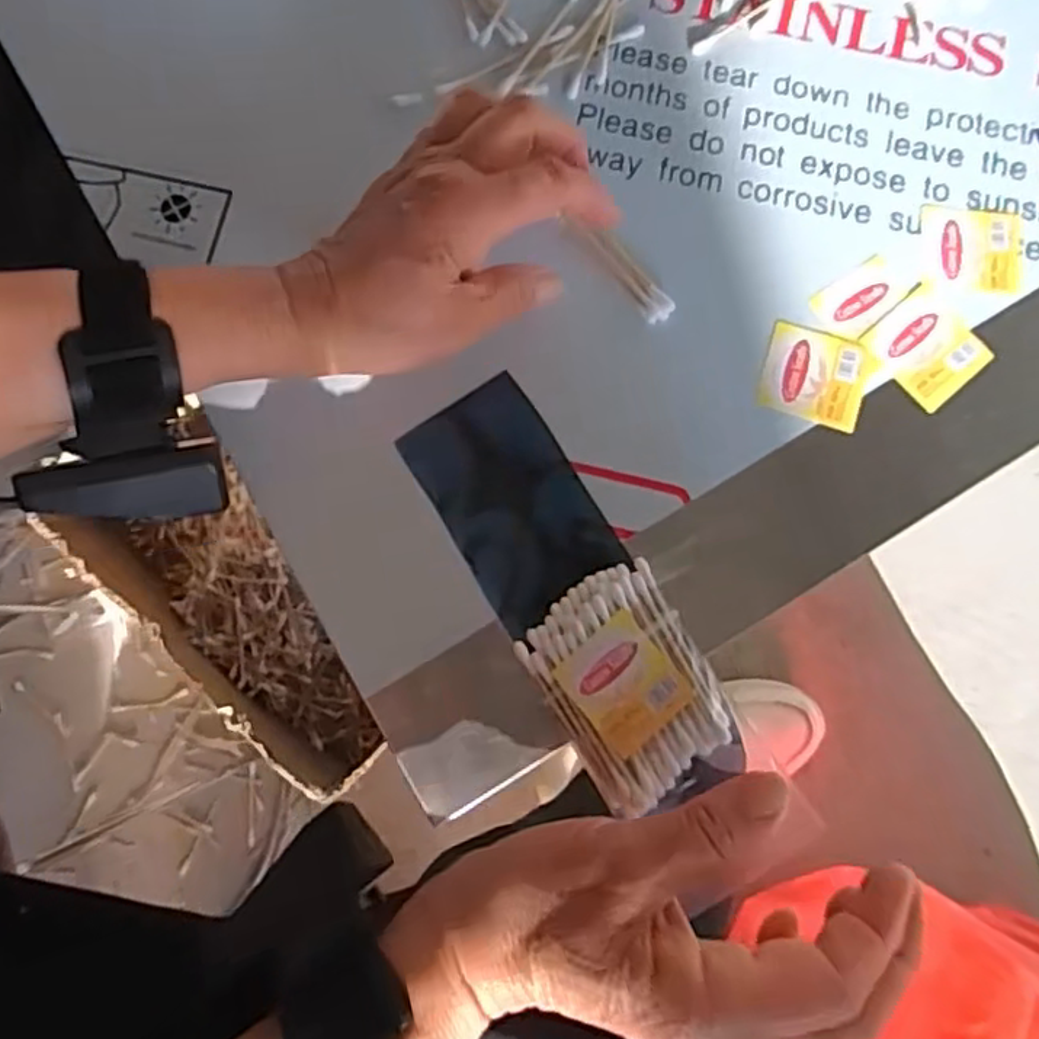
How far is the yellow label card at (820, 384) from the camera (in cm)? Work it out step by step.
Opposite edges: (763, 363), (864, 391)
Real size ≈ 4.6 cm
Apparent size = √((864 - 763)² + (391 - 363)²) = 105 px
Focal length ≈ 840 px
Distance from the camera = focal length × real size / apparent size = 840 × 4.6 / 105 = 36.8 cm
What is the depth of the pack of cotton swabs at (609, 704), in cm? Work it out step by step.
Opposite edges: (563, 595), (678, 786)
Real size ≈ 8.9 cm
Apparent size = √((678 - 563)² + (786 - 595)²) = 223 px
Distance from the camera = focal length × real size / apparent size = 840 × 8.9 / 223 = 33.5 cm
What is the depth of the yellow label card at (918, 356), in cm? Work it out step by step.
Opposite edges: (887, 313), (959, 392)
Real size ≈ 4.7 cm
Apparent size = √((959 - 887)² + (392 - 313)²) = 107 px
Distance from the camera = focal length × real size / apparent size = 840 × 4.7 / 107 = 36.9 cm
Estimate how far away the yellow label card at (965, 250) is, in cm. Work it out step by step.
Opposite edges: (923, 250), (1024, 250)
Real size ≈ 4.5 cm
Apparent size = 1024 - 923 = 101 px
Distance from the camera = focal length × real size / apparent size = 840 × 4.5 / 101 = 37.4 cm
